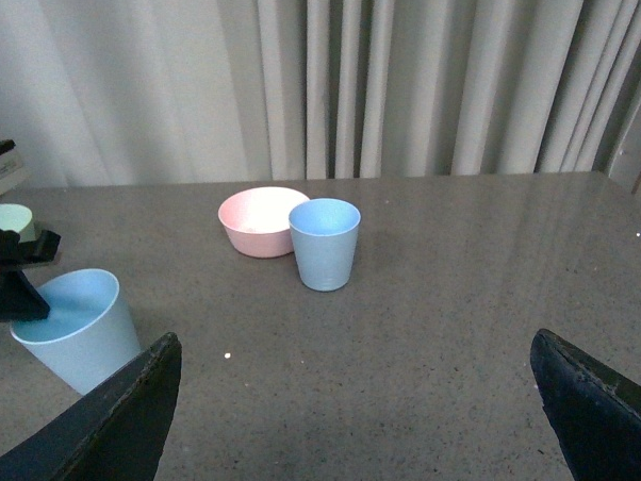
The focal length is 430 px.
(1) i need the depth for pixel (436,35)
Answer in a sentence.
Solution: The camera sees pixel (436,35) at a depth of 60.2 cm.
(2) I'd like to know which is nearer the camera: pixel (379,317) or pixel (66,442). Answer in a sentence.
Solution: For pixel (379,317) versus pixel (66,442), closer to the camera is pixel (66,442).
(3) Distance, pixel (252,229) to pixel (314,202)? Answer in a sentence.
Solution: Measured in 3D, the distance from pixel (252,229) to pixel (314,202) is 14.2 cm.
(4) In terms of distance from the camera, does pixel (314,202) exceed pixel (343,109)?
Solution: No
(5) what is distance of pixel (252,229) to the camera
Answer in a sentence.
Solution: The camera is separated from pixel (252,229) by 58.6 cm.
